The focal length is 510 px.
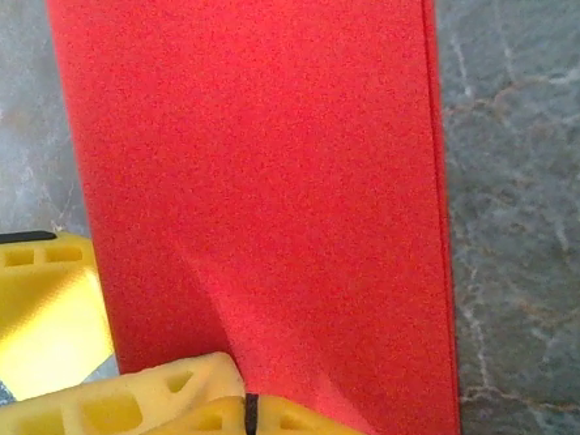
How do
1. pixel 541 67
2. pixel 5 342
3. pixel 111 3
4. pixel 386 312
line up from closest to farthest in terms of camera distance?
1. pixel 541 67
2. pixel 386 312
3. pixel 111 3
4. pixel 5 342

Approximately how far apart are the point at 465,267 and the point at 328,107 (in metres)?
0.032

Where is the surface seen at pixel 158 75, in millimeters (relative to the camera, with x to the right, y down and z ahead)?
(-27, -29, 102)

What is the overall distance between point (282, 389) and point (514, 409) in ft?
0.150

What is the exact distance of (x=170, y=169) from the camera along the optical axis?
0.342 feet

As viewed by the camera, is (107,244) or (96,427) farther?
(107,244)

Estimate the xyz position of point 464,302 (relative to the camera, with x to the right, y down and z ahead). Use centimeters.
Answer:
(2.5, 1.2, 7.6)

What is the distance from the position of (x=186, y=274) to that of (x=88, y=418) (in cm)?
3.5

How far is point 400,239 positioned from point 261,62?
0.038 metres

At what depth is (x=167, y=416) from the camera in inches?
3.54

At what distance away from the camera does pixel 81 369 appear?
14.8cm

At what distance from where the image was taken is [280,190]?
90 millimetres

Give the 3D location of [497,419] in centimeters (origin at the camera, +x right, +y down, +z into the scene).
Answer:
(3.0, 3.0, 7.6)

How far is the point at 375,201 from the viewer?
0.081 m

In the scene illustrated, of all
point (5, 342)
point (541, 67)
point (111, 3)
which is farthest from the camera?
point (5, 342)

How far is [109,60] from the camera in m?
0.109

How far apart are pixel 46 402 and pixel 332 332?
5.4 cm

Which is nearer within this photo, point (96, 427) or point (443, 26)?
point (443, 26)

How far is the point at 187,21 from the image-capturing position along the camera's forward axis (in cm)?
9.7

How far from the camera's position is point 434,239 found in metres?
0.076

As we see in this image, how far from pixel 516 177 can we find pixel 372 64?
26 millimetres

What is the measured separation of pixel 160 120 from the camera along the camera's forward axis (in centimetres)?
10.4

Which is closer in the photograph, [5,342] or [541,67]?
[541,67]
